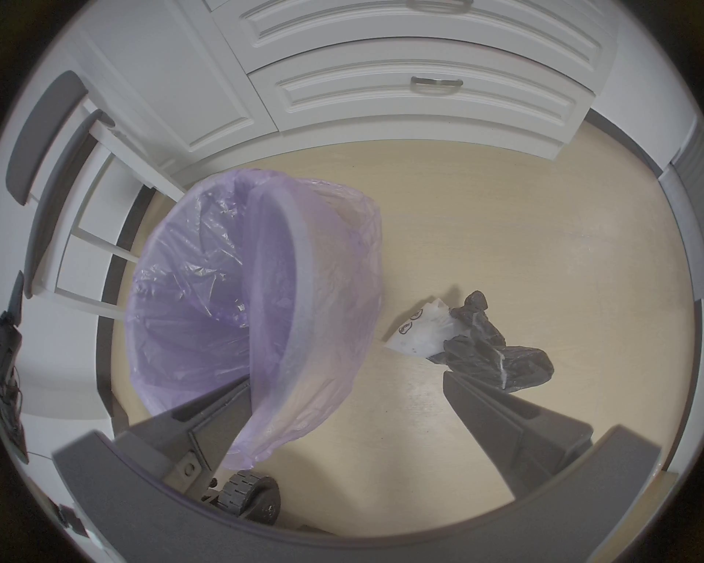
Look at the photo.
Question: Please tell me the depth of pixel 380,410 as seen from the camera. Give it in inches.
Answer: about 11 in

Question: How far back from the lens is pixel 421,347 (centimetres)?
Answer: about 25 cm

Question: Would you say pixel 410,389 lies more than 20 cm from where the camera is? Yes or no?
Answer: yes

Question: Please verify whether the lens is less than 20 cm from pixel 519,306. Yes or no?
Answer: no

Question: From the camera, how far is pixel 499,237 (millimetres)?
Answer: about 315 mm

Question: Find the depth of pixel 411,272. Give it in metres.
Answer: about 0.34 m

